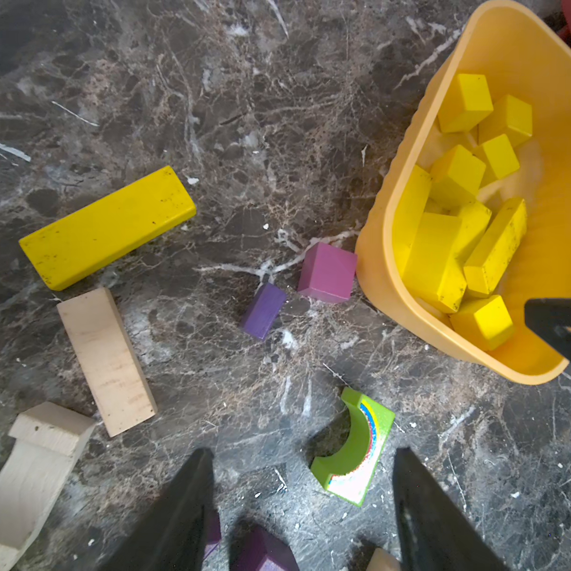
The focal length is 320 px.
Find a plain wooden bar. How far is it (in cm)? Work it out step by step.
Pixel: (106, 360)
Opposite edges: (81, 294), (134, 425)
Size in pixels = sqrt((134 - 81)**2 + (425 - 294)**2) = 141 px
True size ~ 7.5 cm
Depth = focal length * true size / size in pixels = 320 * 7.5 / 141 = 17.0 cm
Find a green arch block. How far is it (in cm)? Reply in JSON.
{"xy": [353, 445], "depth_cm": 21.7}
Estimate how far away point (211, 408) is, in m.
0.20
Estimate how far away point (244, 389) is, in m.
0.21
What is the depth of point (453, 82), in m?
0.26
